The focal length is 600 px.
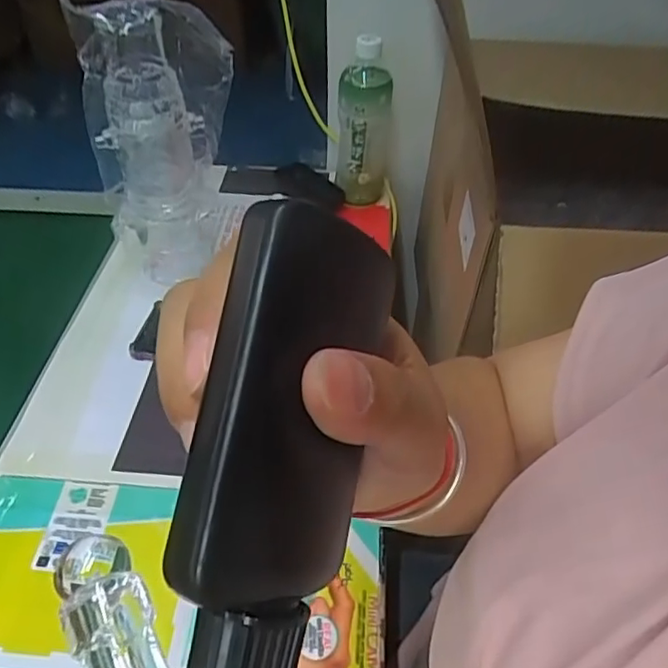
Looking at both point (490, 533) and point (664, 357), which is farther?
point (490, 533)

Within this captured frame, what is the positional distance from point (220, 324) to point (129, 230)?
536 mm

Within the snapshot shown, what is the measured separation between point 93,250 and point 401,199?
18.70 inches

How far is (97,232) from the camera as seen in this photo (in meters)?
0.88

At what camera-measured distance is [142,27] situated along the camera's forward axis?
1.633ft

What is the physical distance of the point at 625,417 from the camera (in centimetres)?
26.3

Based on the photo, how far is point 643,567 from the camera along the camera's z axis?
22.3 cm

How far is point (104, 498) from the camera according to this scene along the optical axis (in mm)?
494

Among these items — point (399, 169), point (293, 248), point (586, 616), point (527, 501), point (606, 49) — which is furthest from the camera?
point (399, 169)

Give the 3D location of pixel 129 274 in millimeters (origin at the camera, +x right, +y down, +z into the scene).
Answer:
(-229, -66, 670)

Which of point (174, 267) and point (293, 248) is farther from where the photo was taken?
point (174, 267)

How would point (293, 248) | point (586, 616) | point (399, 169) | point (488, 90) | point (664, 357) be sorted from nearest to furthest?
point (293, 248) < point (586, 616) < point (664, 357) < point (488, 90) < point (399, 169)

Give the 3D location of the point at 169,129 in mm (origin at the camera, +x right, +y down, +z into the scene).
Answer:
(-154, -191, 560)

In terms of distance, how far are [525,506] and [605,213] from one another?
654mm

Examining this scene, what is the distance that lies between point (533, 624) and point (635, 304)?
162mm

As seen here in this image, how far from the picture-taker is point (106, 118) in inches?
21.50

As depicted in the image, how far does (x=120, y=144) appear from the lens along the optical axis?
560mm

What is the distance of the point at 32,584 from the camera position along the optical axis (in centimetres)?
44.4

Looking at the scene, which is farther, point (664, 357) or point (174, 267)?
point (174, 267)

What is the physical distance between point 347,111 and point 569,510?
0.57m

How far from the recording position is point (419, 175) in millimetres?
895

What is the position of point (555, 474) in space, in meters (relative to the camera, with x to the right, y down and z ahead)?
(0.106, 0.067, 0.287)

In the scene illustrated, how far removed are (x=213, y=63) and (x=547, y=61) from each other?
30.9 centimetres
